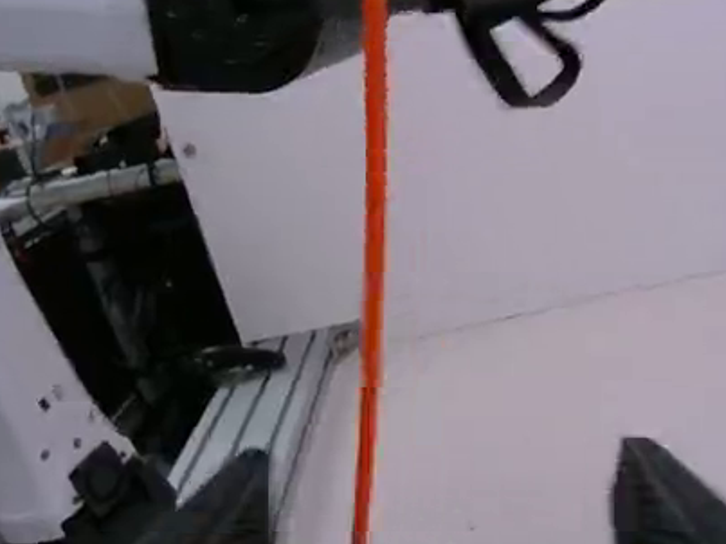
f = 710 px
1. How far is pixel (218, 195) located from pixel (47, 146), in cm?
Approximately 199.2 cm.
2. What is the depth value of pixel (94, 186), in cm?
Roughly 181.0 cm.
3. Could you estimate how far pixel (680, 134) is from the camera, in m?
It's 0.773 m away.
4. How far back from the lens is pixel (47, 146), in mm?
Looks like 2595 mm.
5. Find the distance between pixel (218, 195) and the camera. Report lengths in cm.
Around 87.1 cm.
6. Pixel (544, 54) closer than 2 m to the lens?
yes
